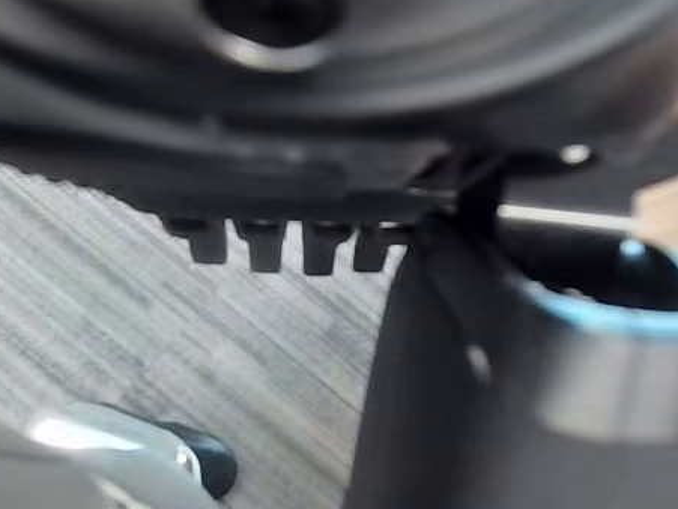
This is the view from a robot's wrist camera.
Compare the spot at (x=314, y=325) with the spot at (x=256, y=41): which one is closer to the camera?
the spot at (x=256, y=41)
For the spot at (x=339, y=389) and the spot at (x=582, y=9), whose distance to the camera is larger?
the spot at (x=339, y=389)
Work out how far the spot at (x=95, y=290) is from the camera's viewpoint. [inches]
20.3 inches
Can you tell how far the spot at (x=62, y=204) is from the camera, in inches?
20.8 inches
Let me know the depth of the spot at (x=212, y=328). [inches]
21.7 inches
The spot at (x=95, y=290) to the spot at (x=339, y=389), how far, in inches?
12.8 inches
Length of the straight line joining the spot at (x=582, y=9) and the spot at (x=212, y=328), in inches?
21.8 inches
